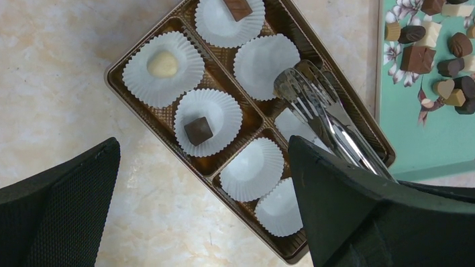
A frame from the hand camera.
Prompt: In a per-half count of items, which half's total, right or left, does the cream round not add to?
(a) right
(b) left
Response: a

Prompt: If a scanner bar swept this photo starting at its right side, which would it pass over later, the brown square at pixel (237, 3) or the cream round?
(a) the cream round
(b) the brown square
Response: a

